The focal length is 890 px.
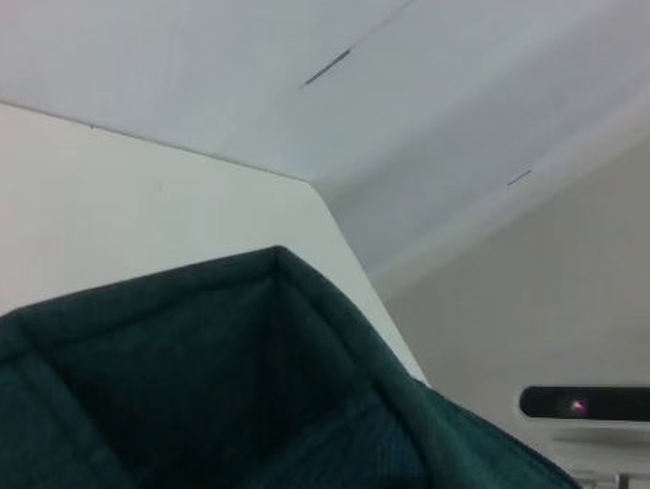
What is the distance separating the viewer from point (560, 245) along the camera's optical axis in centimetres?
149.5

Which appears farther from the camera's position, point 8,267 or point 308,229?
point 308,229

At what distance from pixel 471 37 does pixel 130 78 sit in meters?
0.32

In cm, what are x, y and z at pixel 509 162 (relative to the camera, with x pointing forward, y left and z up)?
(120.7, -24.6, 10.9)

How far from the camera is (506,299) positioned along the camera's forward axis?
5.010 ft

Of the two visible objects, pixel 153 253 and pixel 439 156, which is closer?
pixel 153 253

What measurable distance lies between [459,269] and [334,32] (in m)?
0.97

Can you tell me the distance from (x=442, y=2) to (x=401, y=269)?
2.723ft

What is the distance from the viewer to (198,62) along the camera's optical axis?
1.918 ft

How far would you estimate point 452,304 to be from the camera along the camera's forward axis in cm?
156.1

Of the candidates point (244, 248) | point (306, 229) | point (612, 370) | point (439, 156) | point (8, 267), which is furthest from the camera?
point (612, 370)

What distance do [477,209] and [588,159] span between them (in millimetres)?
193

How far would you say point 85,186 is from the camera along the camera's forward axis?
0.55m

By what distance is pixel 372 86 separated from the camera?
2.496 feet

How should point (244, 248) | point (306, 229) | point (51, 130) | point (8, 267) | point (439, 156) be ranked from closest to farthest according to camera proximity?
point (8, 267), point (51, 130), point (244, 248), point (306, 229), point (439, 156)

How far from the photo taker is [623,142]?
1.41 metres

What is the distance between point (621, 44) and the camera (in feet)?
3.21

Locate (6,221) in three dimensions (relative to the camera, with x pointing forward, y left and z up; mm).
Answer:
(468, 169, 12)

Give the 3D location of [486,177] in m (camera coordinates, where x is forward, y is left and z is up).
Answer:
(1.222, -0.218, 0.091)

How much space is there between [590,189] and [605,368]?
294 mm

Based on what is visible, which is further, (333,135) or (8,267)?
(333,135)

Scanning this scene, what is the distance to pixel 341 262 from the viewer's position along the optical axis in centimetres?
87.5

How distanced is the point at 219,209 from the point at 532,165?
705mm
